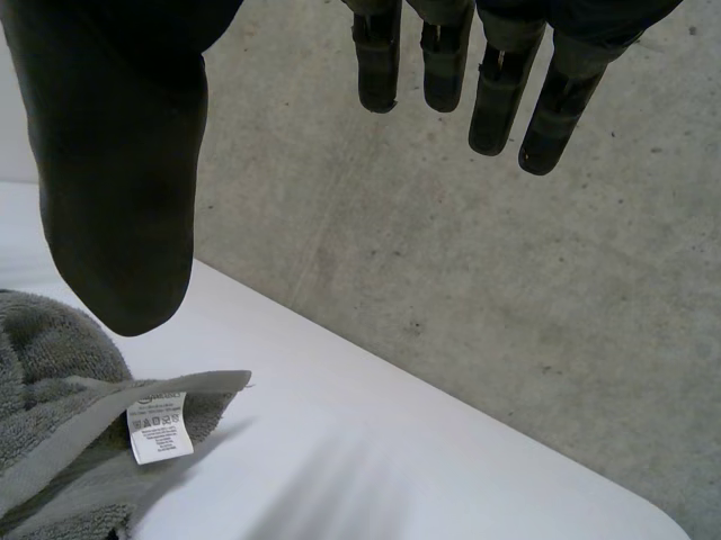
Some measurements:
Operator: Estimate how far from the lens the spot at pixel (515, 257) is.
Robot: 65.6 cm
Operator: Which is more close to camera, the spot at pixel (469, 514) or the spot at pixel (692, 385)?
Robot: The spot at pixel (469, 514)
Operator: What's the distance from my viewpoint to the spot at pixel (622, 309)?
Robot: 62.1 cm
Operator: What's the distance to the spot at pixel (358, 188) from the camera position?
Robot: 71.7 cm
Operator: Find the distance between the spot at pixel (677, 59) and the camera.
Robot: 57.1 cm
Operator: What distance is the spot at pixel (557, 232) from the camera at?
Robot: 63.5 cm
